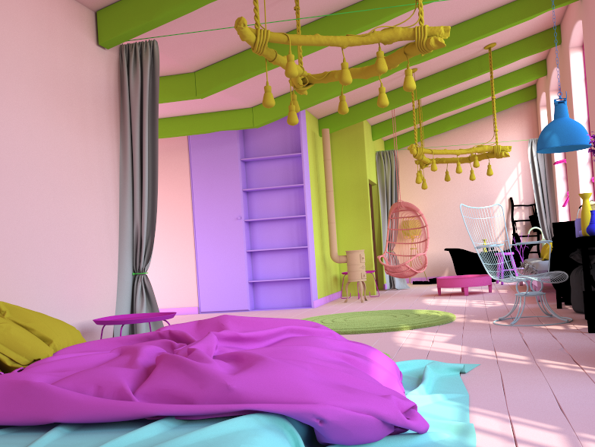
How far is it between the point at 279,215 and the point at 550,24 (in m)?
5.10

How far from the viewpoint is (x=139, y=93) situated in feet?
19.1

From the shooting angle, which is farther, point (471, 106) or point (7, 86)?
point (471, 106)

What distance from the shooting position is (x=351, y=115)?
36.9 ft

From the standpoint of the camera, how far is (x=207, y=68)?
24.8ft

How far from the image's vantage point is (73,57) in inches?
208

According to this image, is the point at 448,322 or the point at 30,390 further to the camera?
the point at 448,322

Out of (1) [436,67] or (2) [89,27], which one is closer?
(2) [89,27]

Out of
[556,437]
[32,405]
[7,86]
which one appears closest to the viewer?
[32,405]

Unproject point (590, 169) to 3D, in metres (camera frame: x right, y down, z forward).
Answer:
(4.29, -0.79, 9.72)

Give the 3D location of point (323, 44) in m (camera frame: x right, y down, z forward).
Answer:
(0.20, -1.35, 5.12)

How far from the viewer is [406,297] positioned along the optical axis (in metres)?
10.9

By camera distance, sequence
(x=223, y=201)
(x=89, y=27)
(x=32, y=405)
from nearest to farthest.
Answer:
(x=32, y=405)
(x=89, y=27)
(x=223, y=201)

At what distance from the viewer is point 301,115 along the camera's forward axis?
33.7 feet

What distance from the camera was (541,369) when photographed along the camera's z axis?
4.20 metres

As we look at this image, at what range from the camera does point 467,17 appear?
8757mm

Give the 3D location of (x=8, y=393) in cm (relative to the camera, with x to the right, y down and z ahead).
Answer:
(-111, 65, 262)

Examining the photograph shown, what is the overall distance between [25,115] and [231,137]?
19.3 ft

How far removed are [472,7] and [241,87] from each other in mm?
3073

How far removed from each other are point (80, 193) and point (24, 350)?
204cm

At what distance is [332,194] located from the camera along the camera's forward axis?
1083cm

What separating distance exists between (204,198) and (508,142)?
294 inches

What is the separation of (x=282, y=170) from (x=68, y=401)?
8117mm
